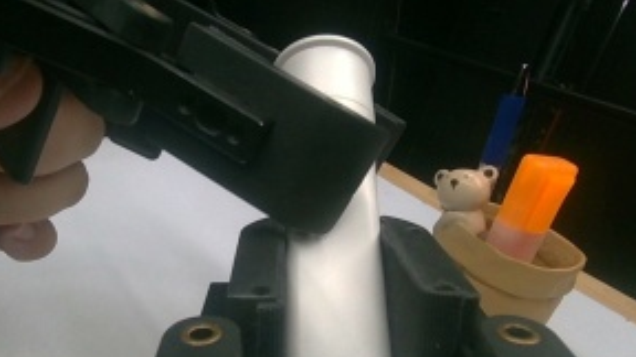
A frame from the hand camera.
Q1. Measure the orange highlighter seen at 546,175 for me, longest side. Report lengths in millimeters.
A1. 52 mm

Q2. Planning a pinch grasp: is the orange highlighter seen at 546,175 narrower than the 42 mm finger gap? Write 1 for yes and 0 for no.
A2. 1

